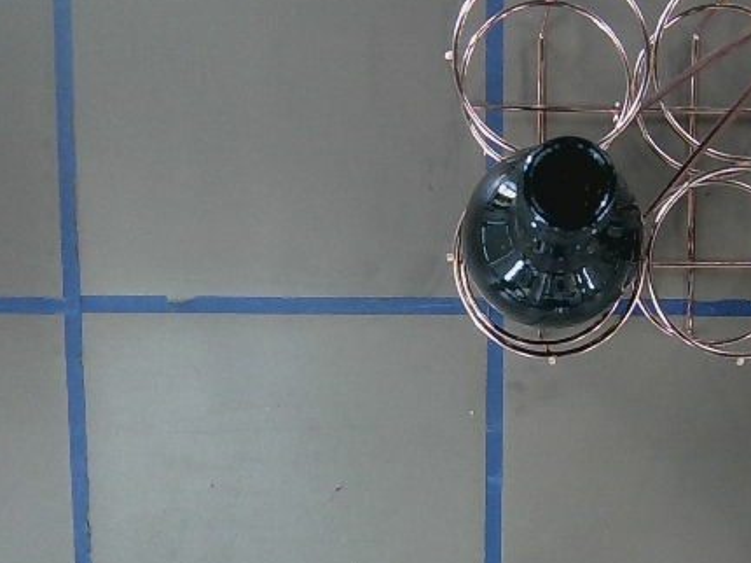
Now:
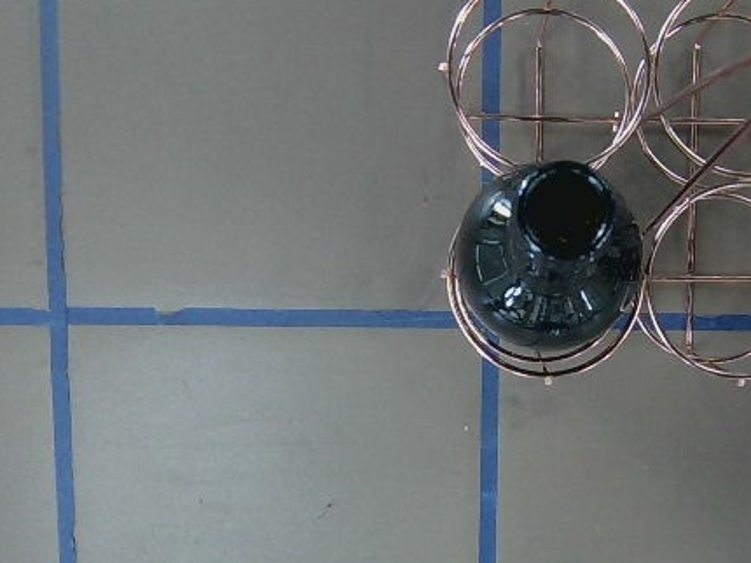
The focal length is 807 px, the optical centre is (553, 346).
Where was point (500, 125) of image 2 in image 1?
[503, 114]
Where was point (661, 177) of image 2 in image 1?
[660, 163]
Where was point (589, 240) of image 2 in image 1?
[592, 210]
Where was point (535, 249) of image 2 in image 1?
[540, 220]
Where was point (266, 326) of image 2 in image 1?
[275, 313]
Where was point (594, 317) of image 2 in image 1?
[596, 295]
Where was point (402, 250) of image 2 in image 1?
[408, 238]
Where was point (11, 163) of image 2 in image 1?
[25, 155]
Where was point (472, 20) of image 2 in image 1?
[476, 10]
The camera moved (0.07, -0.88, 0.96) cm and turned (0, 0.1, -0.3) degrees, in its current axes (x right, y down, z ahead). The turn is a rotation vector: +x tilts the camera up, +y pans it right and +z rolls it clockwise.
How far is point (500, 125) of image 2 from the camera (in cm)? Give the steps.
Same point in image 1: (503, 114)
Lens distortion: small
Without the rotation = (503, 114) rotated by (0, -0.1, 0.3) degrees = (503, 114)
Shift in y = 114 - 125 = -11 px
Pixels from centre = 114 - 346 = -232 px
Depth = (focal length * move down - pixels from centre * move ahead) / shift = (807 * (-0.88) - (-232) * 0.96) / (-11) = (-710.16 - (-222.72)) / (-11) = -487.44 / (-11) = 44.3 cm
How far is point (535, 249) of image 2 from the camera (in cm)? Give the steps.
Same point in image 1: (540, 220)
Lens distortion: small
Without the rotation = (540, 220) rotated by (0, -0.1, 0.3) degrees = (539, 220)
Shift in y = 220 - 249 = -29 px
Pixels from centre = 220 - 346 = -126 px
Depth = (focal length * move down - pixels from centre * move ahead) / shift = (807 * (-0.88) - (-126) * 0.96) / (-29) = (-710.16 - (-120.96)) / (-29) = -589.2 / (-29) = 20.3 cm
